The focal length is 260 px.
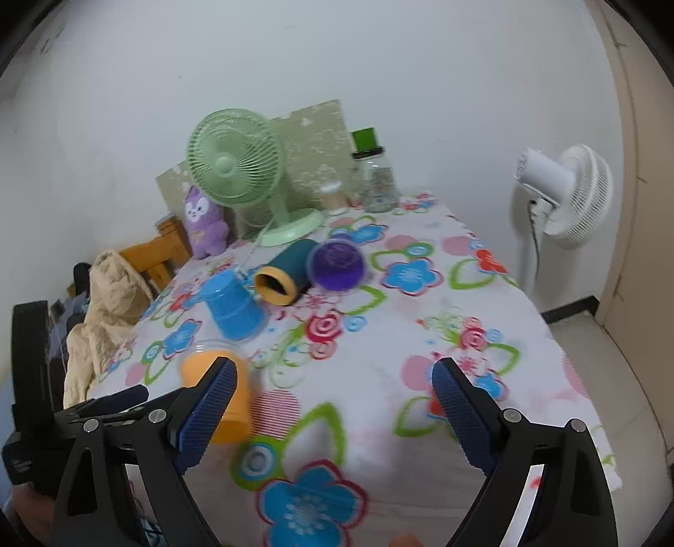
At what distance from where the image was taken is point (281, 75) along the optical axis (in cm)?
52.3

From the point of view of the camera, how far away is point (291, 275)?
13.65 inches

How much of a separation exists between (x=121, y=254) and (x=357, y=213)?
34.27 inches

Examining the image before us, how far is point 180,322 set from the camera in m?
0.418

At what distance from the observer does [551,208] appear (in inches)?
19.52

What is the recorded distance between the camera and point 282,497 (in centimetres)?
14.2

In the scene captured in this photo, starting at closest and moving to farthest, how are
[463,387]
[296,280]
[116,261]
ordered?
1. [463,387]
2. [296,280]
3. [116,261]

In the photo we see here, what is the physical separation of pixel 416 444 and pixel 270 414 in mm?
136

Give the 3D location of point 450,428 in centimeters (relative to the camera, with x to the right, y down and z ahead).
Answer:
(8.6, 11.5, 16.0)

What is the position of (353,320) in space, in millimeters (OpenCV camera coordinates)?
(19, 54, 298)

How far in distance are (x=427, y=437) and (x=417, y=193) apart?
0.574 m

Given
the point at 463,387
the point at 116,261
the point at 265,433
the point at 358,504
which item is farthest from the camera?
the point at 116,261

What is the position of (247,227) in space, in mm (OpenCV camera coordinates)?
(-265, -138, 748)

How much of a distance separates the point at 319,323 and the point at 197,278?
16.03 inches

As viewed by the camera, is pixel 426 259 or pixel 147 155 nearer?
pixel 426 259

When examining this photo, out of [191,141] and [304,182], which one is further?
[304,182]

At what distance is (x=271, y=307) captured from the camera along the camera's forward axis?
37.0 cm

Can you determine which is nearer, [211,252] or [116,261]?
[211,252]

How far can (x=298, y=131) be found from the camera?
0.606m

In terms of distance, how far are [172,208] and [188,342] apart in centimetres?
56.0

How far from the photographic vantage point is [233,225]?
73.3 cm

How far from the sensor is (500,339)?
211 millimetres

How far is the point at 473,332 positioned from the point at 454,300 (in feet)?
0.177
